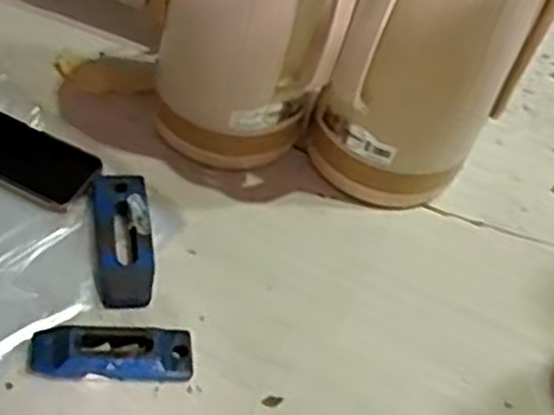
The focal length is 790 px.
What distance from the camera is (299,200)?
82.7 cm

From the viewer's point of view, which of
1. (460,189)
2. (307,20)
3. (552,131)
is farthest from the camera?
(552,131)

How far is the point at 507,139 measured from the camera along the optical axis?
949 mm

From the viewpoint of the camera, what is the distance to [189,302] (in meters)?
0.701

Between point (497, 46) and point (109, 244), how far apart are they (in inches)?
14.43

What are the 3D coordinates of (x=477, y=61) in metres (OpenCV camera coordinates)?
(0.159, -0.119, 0.699)

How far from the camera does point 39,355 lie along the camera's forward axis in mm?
622

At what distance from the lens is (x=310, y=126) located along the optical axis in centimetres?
84.5

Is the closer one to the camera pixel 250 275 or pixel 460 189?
pixel 250 275

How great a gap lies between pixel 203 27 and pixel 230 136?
0.467ft

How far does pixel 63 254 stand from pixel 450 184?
1.357ft

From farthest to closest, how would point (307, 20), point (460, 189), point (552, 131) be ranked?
point (552, 131)
point (460, 189)
point (307, 20)

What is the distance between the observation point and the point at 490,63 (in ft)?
2.313

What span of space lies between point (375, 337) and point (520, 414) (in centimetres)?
13.0

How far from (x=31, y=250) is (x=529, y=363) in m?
0.455

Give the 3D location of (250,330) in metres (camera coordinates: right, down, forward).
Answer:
(-0.025, 0.109, 0.705)

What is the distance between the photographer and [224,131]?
0.791 meters

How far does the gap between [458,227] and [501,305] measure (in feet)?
0.302

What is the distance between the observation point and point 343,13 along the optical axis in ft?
2.145

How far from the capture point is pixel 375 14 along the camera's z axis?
0.649 metres

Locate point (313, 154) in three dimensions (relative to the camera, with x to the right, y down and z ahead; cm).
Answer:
(3.4, -5.4, 84.0)

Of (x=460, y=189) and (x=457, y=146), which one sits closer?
(x=457, y=146)
